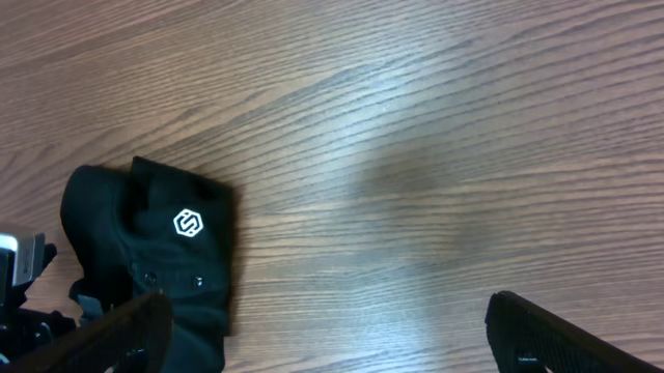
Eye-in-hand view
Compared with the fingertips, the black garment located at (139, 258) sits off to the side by 7.2 inches left.
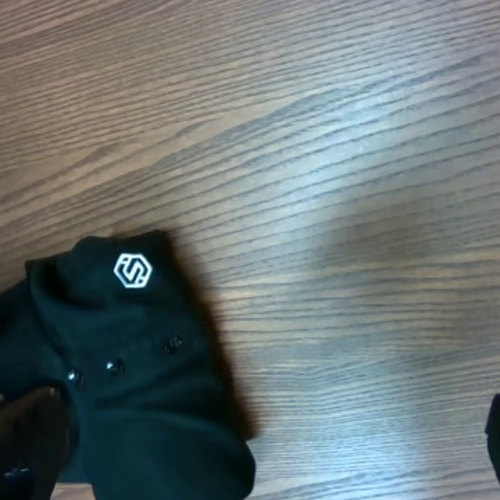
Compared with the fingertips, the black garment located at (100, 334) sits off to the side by 4.8 inches left.
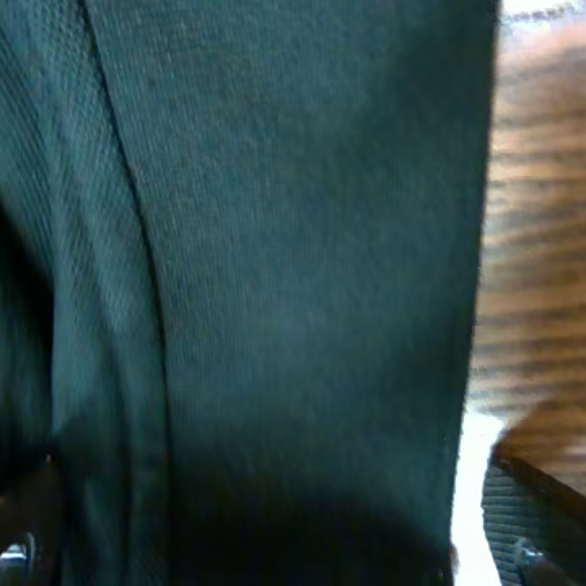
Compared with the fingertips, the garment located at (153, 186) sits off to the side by 0.7 inches left.
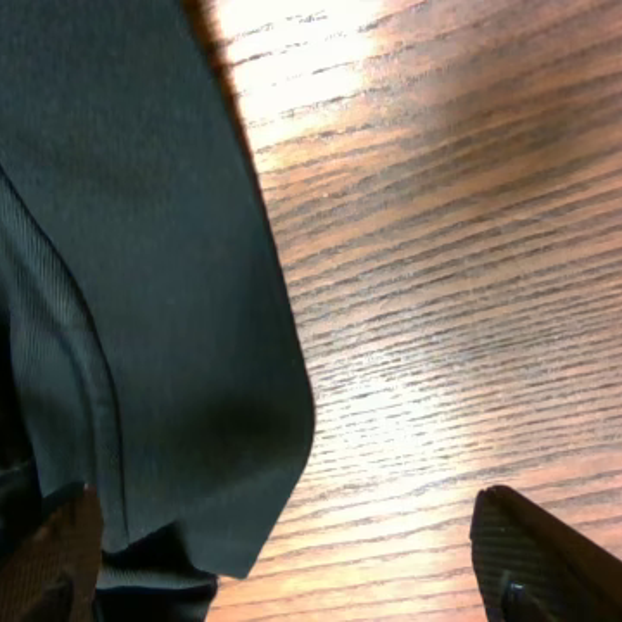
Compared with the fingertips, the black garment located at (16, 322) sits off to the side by 2.7 inches left.
